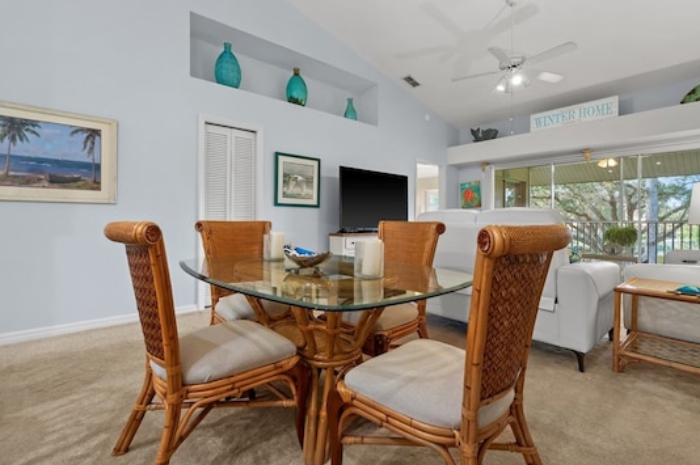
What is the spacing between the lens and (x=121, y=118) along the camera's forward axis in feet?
10.4

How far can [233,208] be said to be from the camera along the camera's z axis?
3973mm

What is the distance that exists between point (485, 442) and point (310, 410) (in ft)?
2.20

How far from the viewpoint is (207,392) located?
1.18 m

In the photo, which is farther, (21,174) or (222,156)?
(222,156)

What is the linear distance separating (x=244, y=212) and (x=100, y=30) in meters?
2.05

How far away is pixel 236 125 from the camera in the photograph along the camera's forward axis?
3898mm

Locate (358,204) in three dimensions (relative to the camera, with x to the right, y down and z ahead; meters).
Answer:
(0.13, -0.39, 4.80)

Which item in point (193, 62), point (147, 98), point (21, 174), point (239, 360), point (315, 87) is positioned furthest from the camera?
point (315, 87)

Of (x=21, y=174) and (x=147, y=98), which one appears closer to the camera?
(x=21, y=174)

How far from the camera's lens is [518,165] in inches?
242

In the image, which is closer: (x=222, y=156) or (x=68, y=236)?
(x=68, y=236)

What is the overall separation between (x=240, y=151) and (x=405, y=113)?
292 centimetres

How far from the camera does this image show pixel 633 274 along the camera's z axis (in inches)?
96.0

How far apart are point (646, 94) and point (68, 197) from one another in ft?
22.2

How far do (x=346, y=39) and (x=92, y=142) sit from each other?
10.8 feet

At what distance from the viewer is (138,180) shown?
130 inches

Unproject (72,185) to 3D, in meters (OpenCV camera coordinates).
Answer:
(-2.27, -0.39, 2.98)

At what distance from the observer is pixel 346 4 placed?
159 inches

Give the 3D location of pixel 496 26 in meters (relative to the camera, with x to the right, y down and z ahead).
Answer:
(1.67, -2.35, 3.85)

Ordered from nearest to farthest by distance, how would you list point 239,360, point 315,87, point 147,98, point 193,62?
point 239,360
point 147,98
point 193,62
point 315,87

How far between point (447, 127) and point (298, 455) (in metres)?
6.20

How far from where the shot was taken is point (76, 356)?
246 cm
